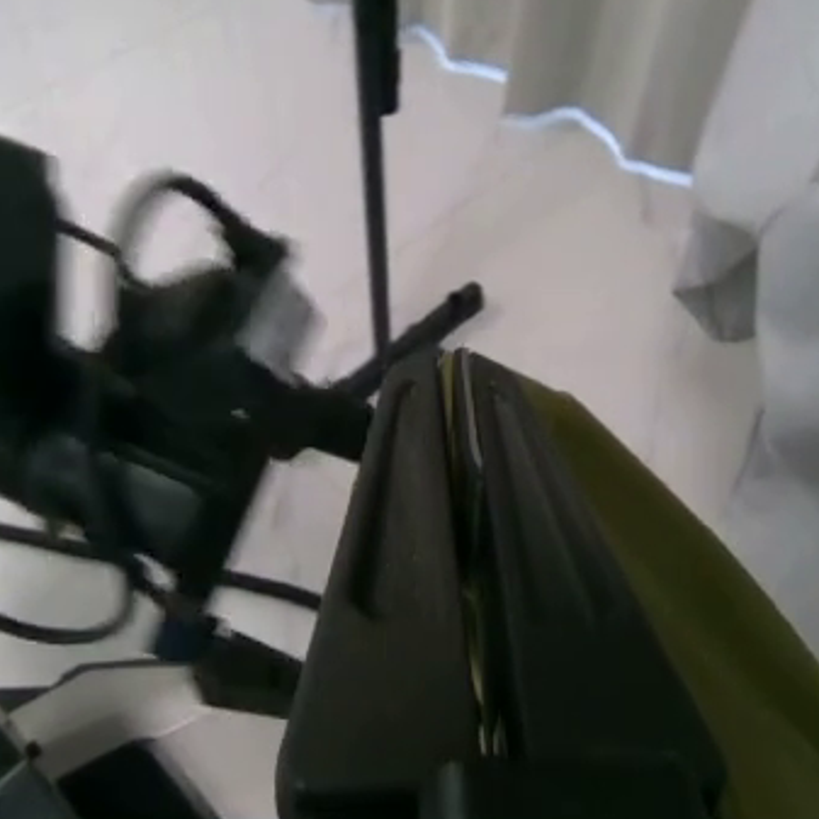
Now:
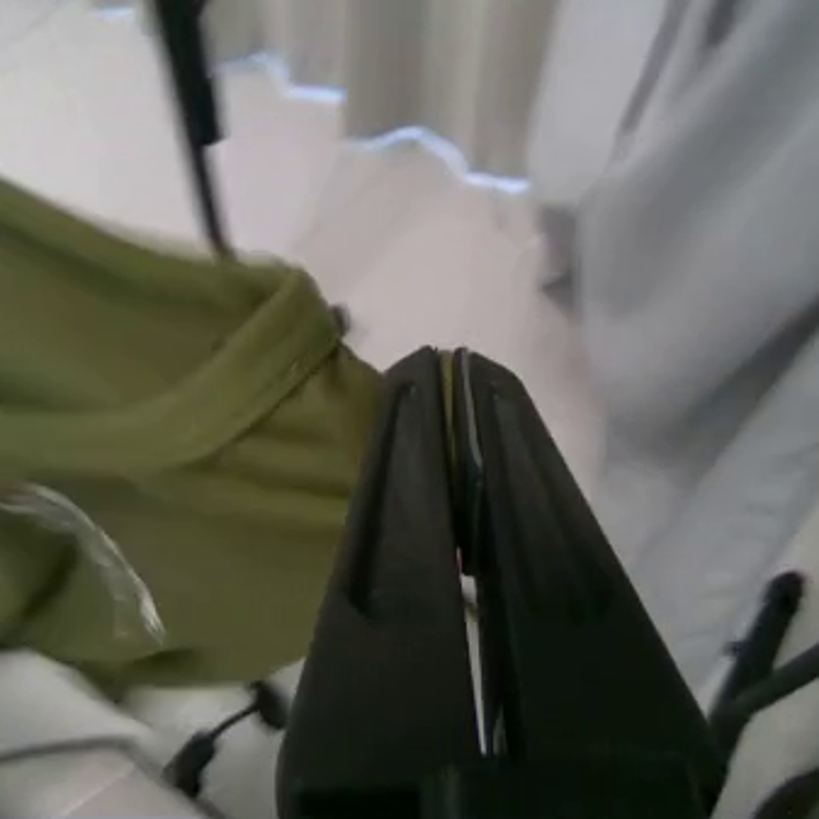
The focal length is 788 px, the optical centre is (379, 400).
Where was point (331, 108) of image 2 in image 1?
[497, 85]
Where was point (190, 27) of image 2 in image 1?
[388, 2]
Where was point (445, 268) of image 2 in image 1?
[589, 256]
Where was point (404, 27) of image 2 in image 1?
[578, 8]
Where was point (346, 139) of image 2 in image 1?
[505, 116]
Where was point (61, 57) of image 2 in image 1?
[235, 12]
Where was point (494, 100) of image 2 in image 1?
[662, 90]
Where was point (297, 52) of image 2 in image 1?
[459, 28]
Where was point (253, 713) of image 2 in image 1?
hidden
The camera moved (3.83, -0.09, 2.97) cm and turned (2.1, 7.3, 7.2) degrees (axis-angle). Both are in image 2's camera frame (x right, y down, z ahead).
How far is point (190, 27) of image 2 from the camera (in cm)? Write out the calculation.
Same point in image 1: (388, 2)
Lens distortion: small
Corrected for the turn = (388, 2) rotated by (-2.1, -7.3, -7.2) degrees = (240, 42)
Disparity in x = 240 - 190 = 50 px
Pixels from centre = 240 - 379 = -139 px
Depth = (focal length * move right - pixels from centre * move ahead) / disparity = (788 * 3.83 - (-139) * 2.97) / 50 = (3018.04 - (-412.83)) / 50 = 3430.87 / 50 = 68.6 cm
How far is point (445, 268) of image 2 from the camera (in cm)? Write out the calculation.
Same point in image 1: (589, 256)
Lens distortion: small
Corrected for the turn = (589, 256) rotated by (-2.1, -7.3, -7.2) degrees = (467, 270)
Disparity in x = 467 - 445 = 22 px
Pixels from centre = 467 - 379 = 88 px
Depth = (focal length * move right - pixels from centre * move ahead) / disparity = (788 * 3.83 - 88 * 2.97) / 22 = (3018.04 - 261.36) / 22 = 2756.68 / 22 = 125.3 cm
